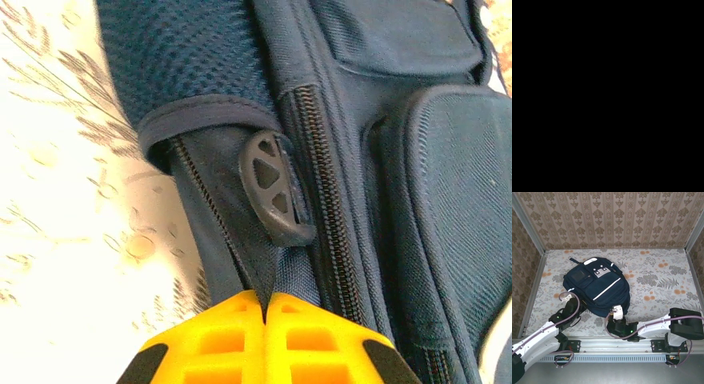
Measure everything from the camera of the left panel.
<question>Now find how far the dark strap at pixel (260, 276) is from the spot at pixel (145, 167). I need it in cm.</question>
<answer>Roughly 9.8 centimeters.</answer>
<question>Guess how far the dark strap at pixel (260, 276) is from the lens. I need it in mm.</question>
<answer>Close to 86 millimeters.</answer>
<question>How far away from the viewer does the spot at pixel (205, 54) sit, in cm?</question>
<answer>That's 9.6 centimeters.</answer>
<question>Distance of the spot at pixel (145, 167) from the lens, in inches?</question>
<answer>Roughly 6.2 inches from the viewpoint.</answer>
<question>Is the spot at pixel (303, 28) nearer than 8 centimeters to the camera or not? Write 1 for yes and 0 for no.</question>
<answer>0</answer>
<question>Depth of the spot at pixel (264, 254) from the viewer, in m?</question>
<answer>I'd say 0.087 meters.</answer>
